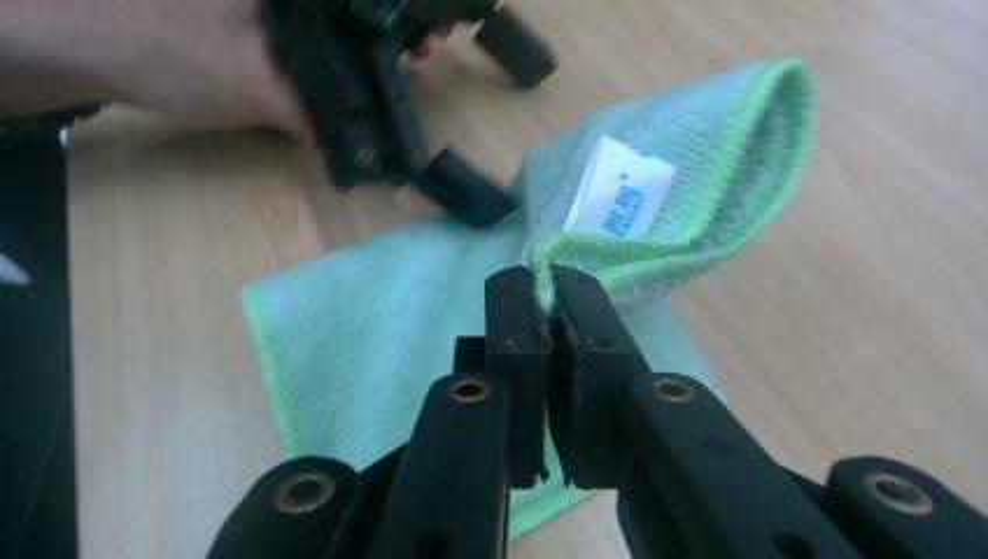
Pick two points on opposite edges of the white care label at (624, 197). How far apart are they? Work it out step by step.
Real size: about 2.2 cm
Opposite edges: (583, 182), (657, 209)
Apparent size = sqrt((657 - 583)^2 + (209 - 182)^2) = 79 px
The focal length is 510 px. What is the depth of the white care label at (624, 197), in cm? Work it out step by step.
Depth = focal length * real size / apparent size = 510 * 2.2 / 79 = 14.2 cm
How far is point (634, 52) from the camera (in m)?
0.280
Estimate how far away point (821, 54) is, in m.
0.268
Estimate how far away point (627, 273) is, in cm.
12.9
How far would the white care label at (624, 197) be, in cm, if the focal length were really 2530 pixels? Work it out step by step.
Depth = focal length * real size / apparent size = 2530 * 2.2 / 79 = 70.5 cm
